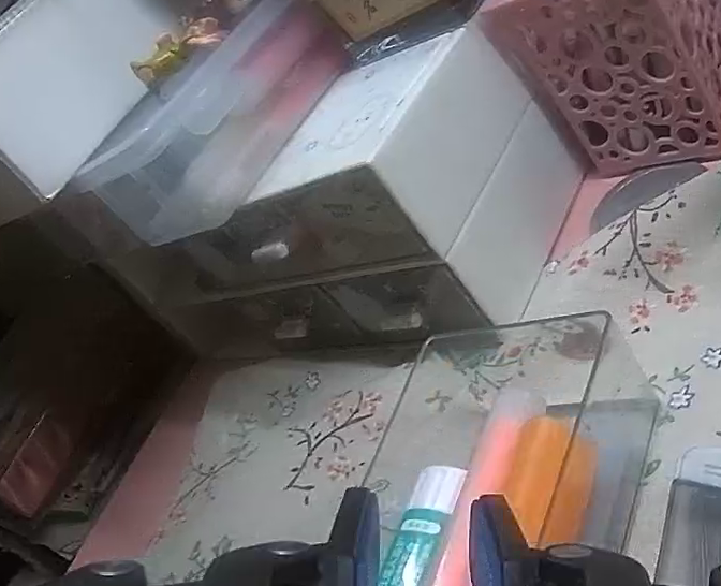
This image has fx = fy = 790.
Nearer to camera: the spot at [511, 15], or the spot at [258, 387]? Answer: The spot at [511, 15].
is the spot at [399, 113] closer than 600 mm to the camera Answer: Yes.
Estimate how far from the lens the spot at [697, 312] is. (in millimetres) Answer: 260 mm.
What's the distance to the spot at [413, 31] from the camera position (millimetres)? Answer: 320 mm.
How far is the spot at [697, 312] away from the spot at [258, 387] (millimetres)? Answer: 219 mm.
